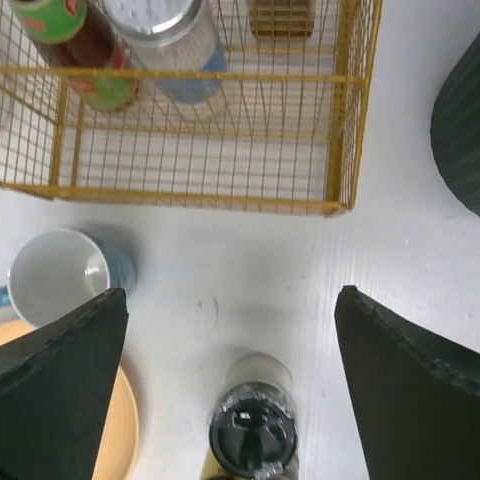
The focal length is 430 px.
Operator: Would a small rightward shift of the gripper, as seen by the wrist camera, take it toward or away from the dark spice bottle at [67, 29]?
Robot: away from
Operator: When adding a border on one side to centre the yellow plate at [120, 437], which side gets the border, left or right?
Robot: left
